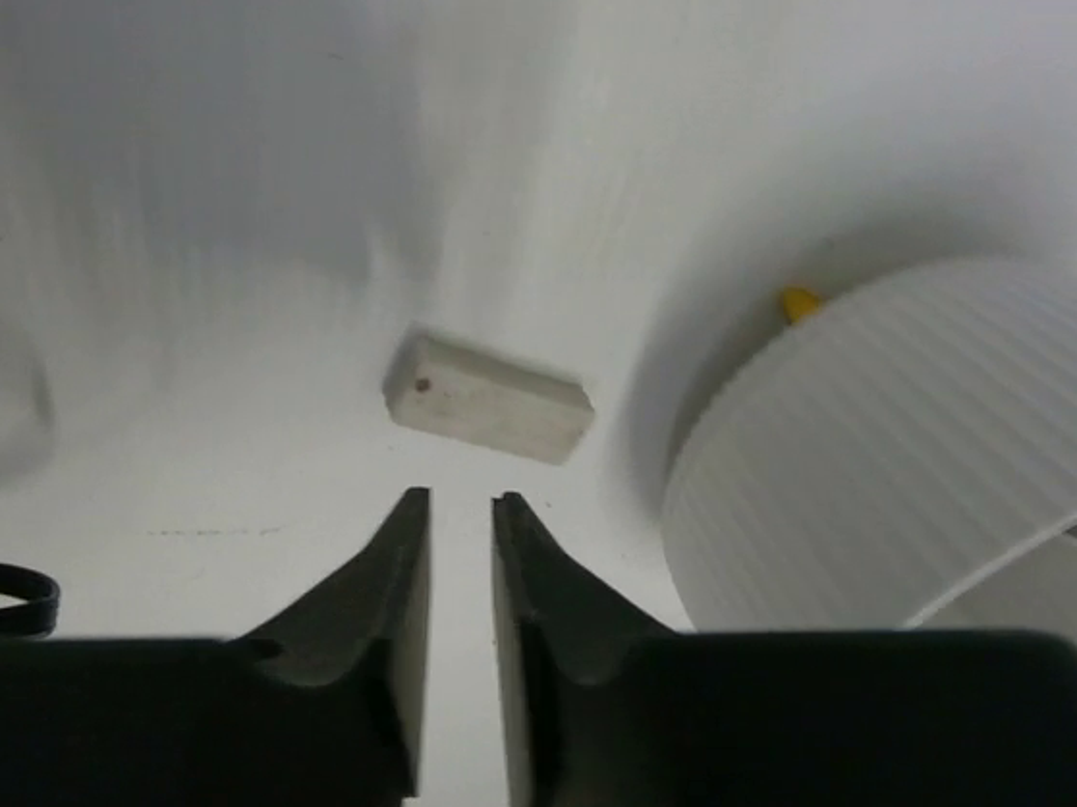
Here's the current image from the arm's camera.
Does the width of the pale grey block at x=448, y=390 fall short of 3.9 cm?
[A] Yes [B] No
A
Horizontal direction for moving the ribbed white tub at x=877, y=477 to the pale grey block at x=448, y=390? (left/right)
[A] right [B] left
B
